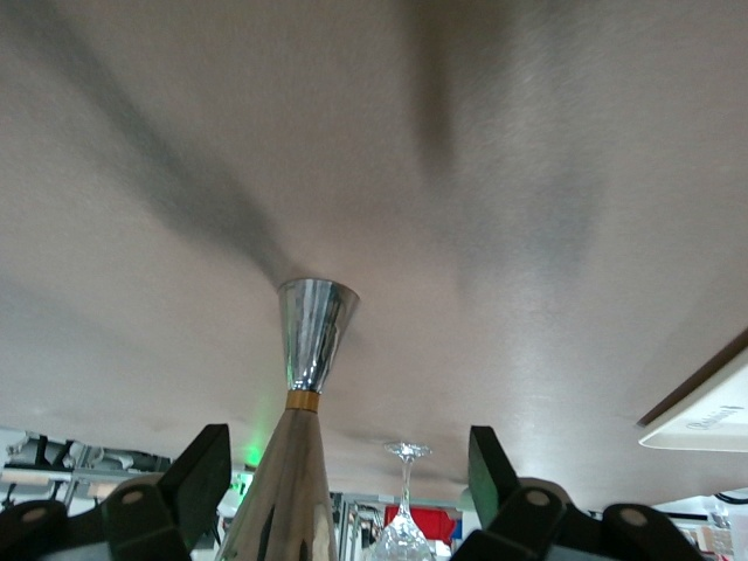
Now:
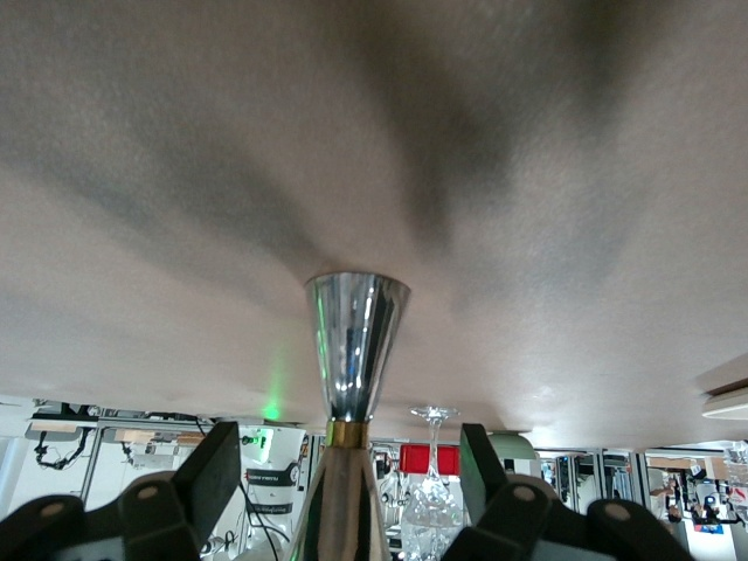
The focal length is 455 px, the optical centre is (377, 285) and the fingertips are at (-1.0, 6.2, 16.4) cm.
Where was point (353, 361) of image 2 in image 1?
[311, 342]
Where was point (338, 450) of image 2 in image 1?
[293, 414]
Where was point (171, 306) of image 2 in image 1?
[170, 311]
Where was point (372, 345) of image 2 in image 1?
[326, 333]
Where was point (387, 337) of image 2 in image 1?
[338, 331]
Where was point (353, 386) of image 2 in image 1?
[310, 360]
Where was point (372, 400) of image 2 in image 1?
[323, 375]
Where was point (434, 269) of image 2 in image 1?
[382, 275]
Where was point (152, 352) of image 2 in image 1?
[147, 365]
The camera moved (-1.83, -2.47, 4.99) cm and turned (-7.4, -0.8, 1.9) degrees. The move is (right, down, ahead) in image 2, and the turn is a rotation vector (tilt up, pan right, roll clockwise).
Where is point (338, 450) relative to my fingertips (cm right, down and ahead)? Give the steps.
Match in image 1: (293, 414)
Lens distortion: small
Corrected for the turn = (293, 414) rotated by (7.4, 0.8, -1.9) degrees = (305, 355)
Parallax in y = 355 - 450 = -95 px
Pixels from centre = 355 - 285 = 70 px
Depth = (focal length · move down - pixels from centre · move ahead) / parallax = (455 · (-2.47) - 70 · 4.99) / (-95) = (-1123.85 - 349.3) / (-95) = -1473.15 / (-95) = 15.5 cm
Right of the camera = (x - centre x) · depth / focal length = (338 - 377) · 15.5 / 455 = -1.3 cm
Down from the camera = (y - centre y) · depth / focal length = (450 - 285) · 15.5 / 455 = 5.6 cm
From the fingertips = (right, down, depth) - fingertips = (-1.3, 5.6, 15.5) - (-1.0, 6.2, 16.4) = (-0.3, -0.6, -0.9) cm
If I closed now, would that point be between the fingertips? yes
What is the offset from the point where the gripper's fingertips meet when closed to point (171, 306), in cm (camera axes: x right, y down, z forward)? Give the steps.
Match in image 1: (170, 311)
Lens distortion: small
Corrected for the turn = (170, 311) rotated by (7.4, 0.8, -1.9) degrees = (178, 259)
Parallax in y = 259 - 306 = -47 px
Pixels from centre = 259 - 285 = -26 px
Depth = (focal length · move down - pixels from centre · move ahead) / parallax = (455 · (-2.47) - (-26) · 4.99) / (-47) = (-1123.85 - (-129.74)) / (-47) = -994.11 / (-47) = 21.2 cm
Right of the camera ≈ -9.7 cm
Down from the camera ≈ 1.0 cm
From the fingertips = (right, down, depth) - fingertips = (-9.7, 1.0, 21.2) - (-1.0, 6.2, 16.4) = (-8.7, -5.2, 4.8) cm
If I closed now, would that point be between the fingertips? no
